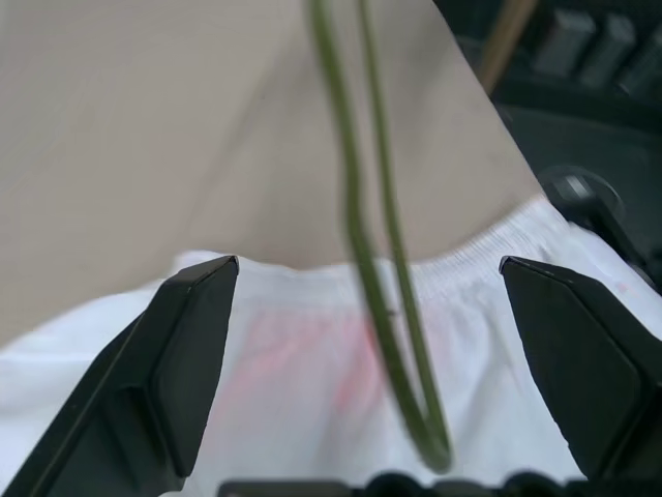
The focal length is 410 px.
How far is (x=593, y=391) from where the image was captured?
6.9 cm

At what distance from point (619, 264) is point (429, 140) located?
0.151 m

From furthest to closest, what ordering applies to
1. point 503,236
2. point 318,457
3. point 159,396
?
point 503,236 → point 318,457 → point 159,396

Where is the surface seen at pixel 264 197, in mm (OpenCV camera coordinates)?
(-44, -34, 275)

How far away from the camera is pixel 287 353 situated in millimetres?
214

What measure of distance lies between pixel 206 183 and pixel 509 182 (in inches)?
8.44

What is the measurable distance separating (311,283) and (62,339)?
128mm

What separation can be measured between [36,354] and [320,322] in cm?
13.8

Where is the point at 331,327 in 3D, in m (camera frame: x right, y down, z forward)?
(0.001, 0.043, 0.222)

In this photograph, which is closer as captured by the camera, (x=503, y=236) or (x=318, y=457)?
(x=318, y=457)

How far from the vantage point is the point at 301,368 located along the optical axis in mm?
211

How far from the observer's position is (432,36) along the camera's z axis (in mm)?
379

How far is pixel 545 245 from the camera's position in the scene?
25.3 centimetres

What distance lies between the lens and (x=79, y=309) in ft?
0.675

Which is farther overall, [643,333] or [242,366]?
[242,366]

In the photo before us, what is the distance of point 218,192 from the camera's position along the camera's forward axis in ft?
0.905

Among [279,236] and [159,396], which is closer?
[159,396]

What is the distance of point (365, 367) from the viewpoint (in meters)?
0.213

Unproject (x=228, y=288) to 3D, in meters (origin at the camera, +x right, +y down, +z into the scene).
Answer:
(-0.024, 0.009, 0.097)

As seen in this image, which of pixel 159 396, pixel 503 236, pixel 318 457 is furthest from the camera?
pixel 503 236

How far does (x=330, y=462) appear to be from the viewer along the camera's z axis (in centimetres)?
19.1
